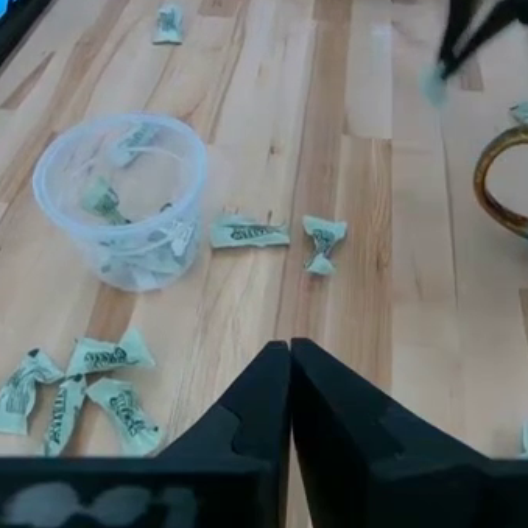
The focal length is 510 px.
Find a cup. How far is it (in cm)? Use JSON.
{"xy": [122, 168], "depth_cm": 36.2}
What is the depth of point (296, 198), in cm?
40.2
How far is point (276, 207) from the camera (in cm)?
39.6
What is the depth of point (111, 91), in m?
0.49
